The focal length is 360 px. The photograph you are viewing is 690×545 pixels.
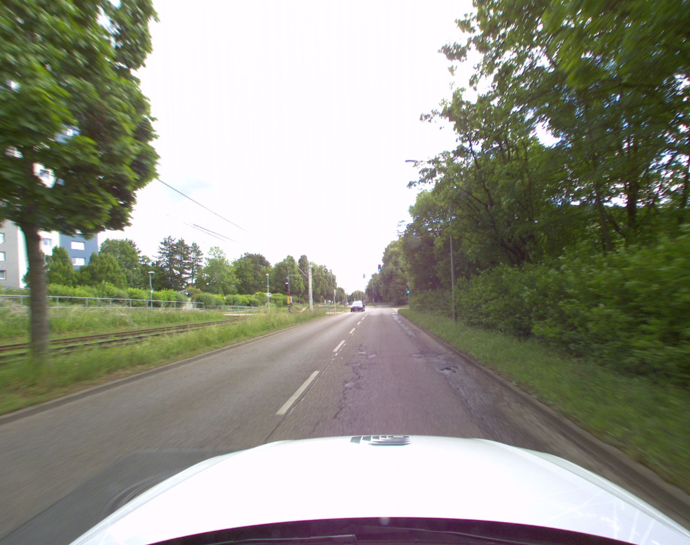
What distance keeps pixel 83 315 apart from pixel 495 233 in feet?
70.7

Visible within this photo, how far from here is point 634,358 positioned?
15.5 ft

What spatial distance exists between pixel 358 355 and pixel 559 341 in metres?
5.12

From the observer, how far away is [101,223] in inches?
274

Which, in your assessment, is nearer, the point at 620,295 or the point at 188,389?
the point at 620,295

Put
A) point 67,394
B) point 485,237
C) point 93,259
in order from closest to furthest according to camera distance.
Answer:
point 67,394, point 485,237, point 93,259

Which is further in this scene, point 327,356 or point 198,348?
point 198,348

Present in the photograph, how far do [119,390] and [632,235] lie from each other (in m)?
13.3

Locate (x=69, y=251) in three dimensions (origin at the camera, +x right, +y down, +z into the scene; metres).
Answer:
(-46.46, -3.32, 66.03)

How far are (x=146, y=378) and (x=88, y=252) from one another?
73.2 m

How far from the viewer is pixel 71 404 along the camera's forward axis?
5.93 metres

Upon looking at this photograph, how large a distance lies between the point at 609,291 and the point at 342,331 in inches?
517

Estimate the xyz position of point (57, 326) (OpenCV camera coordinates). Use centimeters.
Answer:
(-1377, 263, 1852)

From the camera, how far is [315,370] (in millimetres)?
7852

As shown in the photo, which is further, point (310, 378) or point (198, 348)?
point (198, 348)

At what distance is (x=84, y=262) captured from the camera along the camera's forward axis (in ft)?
222

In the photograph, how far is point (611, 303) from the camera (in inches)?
222

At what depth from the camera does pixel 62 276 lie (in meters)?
54.4

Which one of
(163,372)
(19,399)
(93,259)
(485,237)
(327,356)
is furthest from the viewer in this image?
(93,259)

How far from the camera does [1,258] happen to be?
192 ft

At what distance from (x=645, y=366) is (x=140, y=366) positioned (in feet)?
31.9

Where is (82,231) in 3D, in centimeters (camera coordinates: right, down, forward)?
(-569, -86, 849)

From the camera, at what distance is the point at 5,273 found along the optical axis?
58685 millimetres
